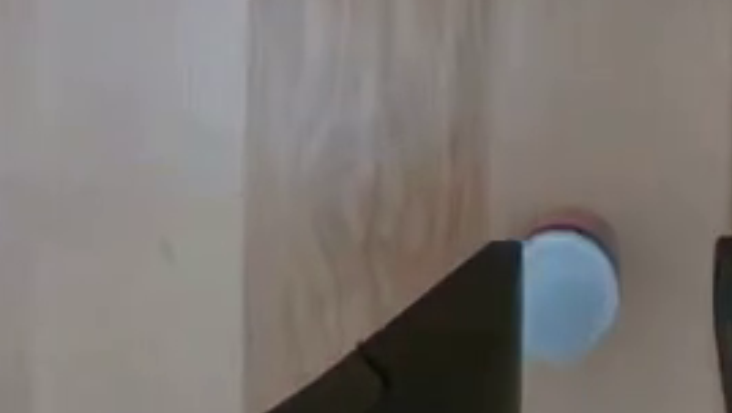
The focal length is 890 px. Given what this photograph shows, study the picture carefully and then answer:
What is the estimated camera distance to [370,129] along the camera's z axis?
0.548 feet

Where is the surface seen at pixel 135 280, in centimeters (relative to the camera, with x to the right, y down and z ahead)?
(-4.3, 1.4, 18.2)

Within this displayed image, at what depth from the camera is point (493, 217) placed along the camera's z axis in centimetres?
16.3

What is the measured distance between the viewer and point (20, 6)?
0.182 m

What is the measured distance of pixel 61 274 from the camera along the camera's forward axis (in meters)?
0.186

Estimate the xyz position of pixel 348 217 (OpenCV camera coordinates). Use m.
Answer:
(-0.003, 0.002, 0.170)

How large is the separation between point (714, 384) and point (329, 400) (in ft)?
0.359

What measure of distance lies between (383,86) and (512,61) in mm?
24

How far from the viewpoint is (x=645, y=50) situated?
152 mm

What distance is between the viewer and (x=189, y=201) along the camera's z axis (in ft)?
0.583

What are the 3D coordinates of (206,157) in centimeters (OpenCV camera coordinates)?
(-2.9, -1.0, 17.6)

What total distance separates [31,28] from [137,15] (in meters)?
0.021

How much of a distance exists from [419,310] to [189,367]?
0.105 metres

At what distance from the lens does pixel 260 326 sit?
17.7 cm

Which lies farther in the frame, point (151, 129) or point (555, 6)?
point (151, 129)

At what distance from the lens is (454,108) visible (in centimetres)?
16.2

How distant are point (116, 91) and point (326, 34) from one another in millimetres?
42

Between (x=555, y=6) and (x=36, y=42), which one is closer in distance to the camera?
(x=555, y=6)

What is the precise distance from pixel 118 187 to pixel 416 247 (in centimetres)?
5.8

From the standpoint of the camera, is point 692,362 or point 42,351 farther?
point 42,351

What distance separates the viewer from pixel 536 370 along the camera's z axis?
0.538ft
